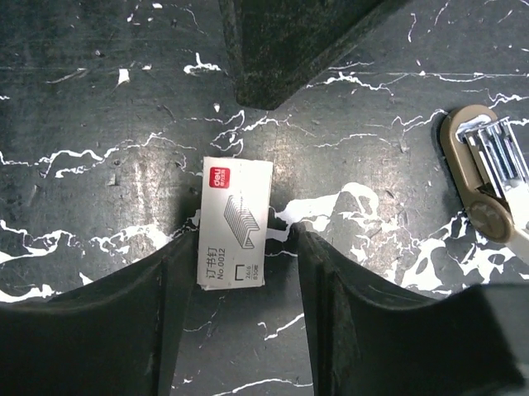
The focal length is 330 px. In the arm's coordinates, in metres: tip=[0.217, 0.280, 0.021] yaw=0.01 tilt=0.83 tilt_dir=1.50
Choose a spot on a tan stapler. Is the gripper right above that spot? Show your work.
Tan stapler: at (485, 161)
Where the gripper would land: (247, 237)
Offset right in the picture ≈ 0.109 m
Offset up in the picture ≈ 0.036 m
Picture right, in the arm's axes = (cos(yaw), sin(yaw)) = (cos(0.01), sin(0.01)) = (1.000, 0.010)
Picture up, in the arm's axes = (-sin(yaw), cos(yaw)) = (-0.010, 1.000)
Move = offset right × picture right + offset up × picture up = 0.109 × (1.000, 0.010) + 0.036 × (-0.010, 1.000) = (0.109, 0.037) m
New position = tip + move = (0.217, 0.280) + (0.109, 0.037) = (0.326, 0.317) m
Distance to move = √(0.109² + 0.037²) = 0.115 m
Lined up (within 0.02 m)? 0.115 ≥ 0.02, so no
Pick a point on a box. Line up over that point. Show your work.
Box: at (235, 185)
Where the gripper would land: (247, 237)
Offset right in the picture ≈ -0.006 m
Offset up in the picture ≈ 0.024 m
Picture right, in the arm's axes = (cos(yaw), sin(yaw)) = (cos(0.01), sin(0.01)) = (1.000, 0.010)
Picture up, in the arm's axes = (-sin(yaw), cos(yaw)) = (-0.010, 1.000)
Move = offset right × picture right + offset up × picture up = -0.006 × (1.000, 0.010) + 0.024 × (-0.010, 1.000) = (-0.006, 0.024) m
New position = tip + move = (0.217, 0.280) + (-0.006, 0.024) = (0.211, 0.304) m
Distance to move = √((-0.006)² + 0.024²) = 0.025 m
Lined up already (within 0.02 m)? 0.025 ≥ 0.02, so no
